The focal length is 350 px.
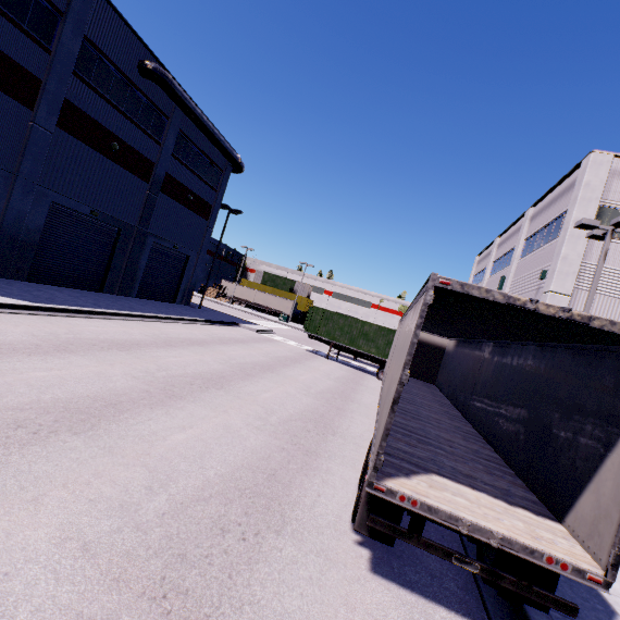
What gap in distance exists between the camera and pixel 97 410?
22.5 feet

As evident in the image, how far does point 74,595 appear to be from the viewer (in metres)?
3.18

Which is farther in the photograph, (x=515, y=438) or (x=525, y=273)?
(x=525, y=273)

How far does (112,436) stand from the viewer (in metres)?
6.09

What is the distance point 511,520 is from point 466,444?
340 centimetres

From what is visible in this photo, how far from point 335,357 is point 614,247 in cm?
1920

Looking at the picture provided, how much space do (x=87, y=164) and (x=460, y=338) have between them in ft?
70.3

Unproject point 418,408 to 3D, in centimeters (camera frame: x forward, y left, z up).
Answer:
(1034, -318, -291)

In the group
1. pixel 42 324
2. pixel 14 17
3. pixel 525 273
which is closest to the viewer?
pixel 42 324

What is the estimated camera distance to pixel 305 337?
4039 centimetres

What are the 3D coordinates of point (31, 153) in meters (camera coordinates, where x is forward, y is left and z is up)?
(16.09, 13.11, 7.32)

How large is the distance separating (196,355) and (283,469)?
868cm

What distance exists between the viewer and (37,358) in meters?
8.60

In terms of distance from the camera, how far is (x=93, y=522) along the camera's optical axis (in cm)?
408

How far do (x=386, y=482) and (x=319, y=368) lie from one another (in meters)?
16.6

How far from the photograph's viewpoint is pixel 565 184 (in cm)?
2099

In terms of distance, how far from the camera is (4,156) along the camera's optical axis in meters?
15.3

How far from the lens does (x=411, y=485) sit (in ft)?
15.2

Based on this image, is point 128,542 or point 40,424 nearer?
point 128,542

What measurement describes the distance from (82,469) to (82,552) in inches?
62.8

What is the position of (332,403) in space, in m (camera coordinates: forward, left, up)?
(13.47, -0.85, -3.60)

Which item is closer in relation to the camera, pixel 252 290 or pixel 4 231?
pixel 4 231

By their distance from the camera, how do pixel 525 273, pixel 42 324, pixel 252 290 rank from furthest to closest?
pixel 252 290 > pixel 525 273 > pixel 42 324
